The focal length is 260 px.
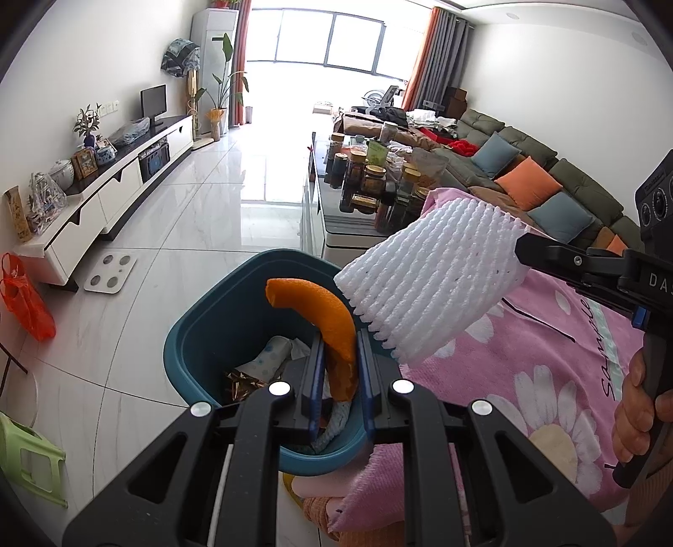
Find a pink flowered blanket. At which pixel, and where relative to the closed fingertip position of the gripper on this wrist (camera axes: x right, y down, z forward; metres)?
(547,349), offset (0.194, 0.039, 0.045)

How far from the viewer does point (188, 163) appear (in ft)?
6.111

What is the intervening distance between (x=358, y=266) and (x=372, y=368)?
2.02 inches

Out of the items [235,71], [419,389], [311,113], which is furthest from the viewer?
[311,113]

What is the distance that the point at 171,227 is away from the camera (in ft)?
4.013

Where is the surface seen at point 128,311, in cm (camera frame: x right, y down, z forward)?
(-87.7, 16.6, 79.3)

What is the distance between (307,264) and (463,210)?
179mm

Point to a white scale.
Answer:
(110,274)

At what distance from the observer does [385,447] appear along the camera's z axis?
0.107 meters

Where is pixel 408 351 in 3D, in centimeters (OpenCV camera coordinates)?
(2.8, 3.3, 10.1)

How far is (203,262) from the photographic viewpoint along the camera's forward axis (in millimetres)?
1090

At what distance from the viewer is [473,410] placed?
6.1cm

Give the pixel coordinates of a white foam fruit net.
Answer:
[429,286]

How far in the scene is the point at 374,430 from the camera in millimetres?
62

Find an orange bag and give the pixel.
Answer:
(25, 303)

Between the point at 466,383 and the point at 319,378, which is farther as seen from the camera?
the point at 466,383

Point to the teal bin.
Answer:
[210, 320]

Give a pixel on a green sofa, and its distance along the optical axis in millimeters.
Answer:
[534,146], 1437 millimeters

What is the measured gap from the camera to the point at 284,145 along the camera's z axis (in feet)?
7.944

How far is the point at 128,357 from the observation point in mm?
668

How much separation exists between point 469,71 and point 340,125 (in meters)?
2.624

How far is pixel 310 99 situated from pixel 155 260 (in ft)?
12.767

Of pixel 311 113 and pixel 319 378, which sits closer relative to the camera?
pixel 319 378
